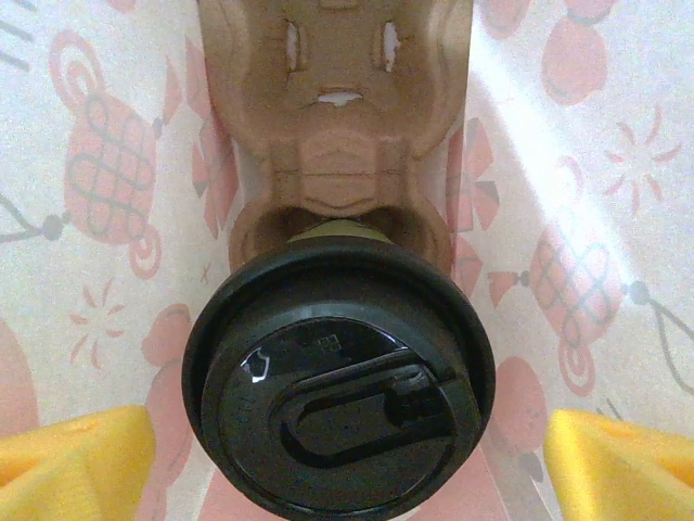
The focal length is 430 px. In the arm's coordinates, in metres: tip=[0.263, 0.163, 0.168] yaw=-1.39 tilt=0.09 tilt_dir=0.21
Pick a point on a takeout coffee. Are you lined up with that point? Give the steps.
Takeout coffee: pixel (338, 380)
Spot straight below the gripper: (349, 396)
Offset right in the picture ≈ -0.002 m
Offset up in the picture ≈ 0.004 m
Picture right, in the arm's axes = (cos(yaw), sin(yaw)) = (cos(-1.39), sin(-1.39)) = (0.180, -0.984)
Picture up, in the arm's axes = (-sin(yaw), cos(yaw)) = (0.984, 0.180)
Move = offset right × picture right + offset up × picture up = -0.002 × (0.180, -0.984) + 0.004 × (0.984, 0.180) = (0.004, 0.003) m
New position = tip + move = (0.263, 0.163) + (0.004, 0.003) = (0.267, 0.166) m
Length of the move = √(0.004² + 0.003²) = 0.005 m
Lined up (within 0.02 m)? 0.005 < 0.02, so yes
